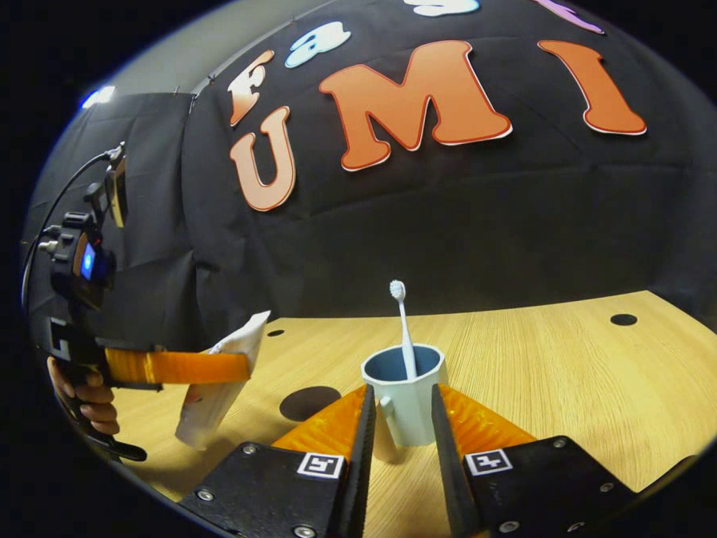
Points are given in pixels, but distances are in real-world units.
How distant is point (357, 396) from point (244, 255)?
678mm

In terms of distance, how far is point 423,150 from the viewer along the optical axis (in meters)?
0.431

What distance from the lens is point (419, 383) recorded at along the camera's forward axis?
0.180 m

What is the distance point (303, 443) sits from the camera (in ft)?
0.271

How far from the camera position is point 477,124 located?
35.8 centimetres

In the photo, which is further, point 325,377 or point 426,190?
point 426,190

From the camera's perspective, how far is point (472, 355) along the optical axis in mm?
345

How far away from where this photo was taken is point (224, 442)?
0.226 meters

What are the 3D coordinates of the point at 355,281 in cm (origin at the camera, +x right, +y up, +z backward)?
(-0.7, -3.5, -63.7)

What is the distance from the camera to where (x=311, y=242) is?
653 millimetres

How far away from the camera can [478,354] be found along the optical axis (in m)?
0.343

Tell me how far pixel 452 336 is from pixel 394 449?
0.295 metres

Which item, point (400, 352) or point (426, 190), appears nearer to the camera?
point (400, 352)

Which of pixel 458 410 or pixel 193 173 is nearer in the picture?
pixel 458 410

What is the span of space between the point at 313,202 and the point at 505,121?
0.467 m

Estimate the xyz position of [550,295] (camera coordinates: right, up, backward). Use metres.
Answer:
(0.390, -0.060, -0.416)

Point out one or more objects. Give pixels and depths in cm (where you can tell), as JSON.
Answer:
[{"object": "cup", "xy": [402, 392], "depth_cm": 18.1}, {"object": "tube", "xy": [213, 403]}]

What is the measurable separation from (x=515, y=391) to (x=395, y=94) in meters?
0.598
